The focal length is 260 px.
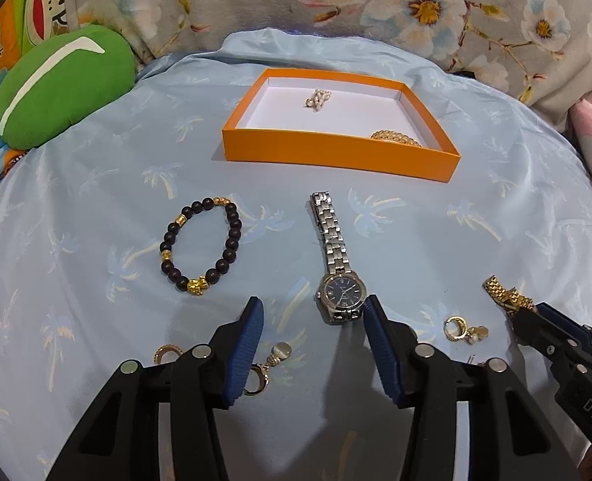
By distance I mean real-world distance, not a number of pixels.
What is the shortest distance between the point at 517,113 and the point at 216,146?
2.007 feet

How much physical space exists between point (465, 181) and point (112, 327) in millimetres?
308

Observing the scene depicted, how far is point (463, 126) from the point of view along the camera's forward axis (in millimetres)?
282

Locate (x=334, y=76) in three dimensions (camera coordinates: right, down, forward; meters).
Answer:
(0.052, -0.235, 0.314)

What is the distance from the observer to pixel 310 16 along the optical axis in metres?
0.355

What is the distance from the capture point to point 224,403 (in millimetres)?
64

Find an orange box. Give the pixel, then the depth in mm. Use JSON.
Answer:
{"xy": [336, 153], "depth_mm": 197}

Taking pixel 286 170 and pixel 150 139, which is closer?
pixel 286 170

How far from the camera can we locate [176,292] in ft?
0.434

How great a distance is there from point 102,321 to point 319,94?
13.18 inches

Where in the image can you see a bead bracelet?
[202, 248]

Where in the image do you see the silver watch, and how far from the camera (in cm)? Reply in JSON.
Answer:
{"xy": [339, 294], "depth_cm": 12.8}

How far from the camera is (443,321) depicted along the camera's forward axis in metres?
0.125

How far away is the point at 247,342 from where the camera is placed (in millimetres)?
93

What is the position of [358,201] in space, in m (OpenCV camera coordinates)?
(0.045, -0.028, 0.184)

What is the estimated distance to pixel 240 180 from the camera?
194 millimetres

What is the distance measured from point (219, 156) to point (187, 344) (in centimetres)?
16.4

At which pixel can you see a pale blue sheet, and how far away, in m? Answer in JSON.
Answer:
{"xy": [102, 222], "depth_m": 0.162}

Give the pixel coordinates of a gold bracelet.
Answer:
(395, 137)

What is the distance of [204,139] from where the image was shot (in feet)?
0.773

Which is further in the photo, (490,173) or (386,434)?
(490,173)

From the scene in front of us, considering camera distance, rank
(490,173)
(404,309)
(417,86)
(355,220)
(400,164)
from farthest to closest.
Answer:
(417,86)
(490,173)
(400,164)
(355,220)
(404,309)
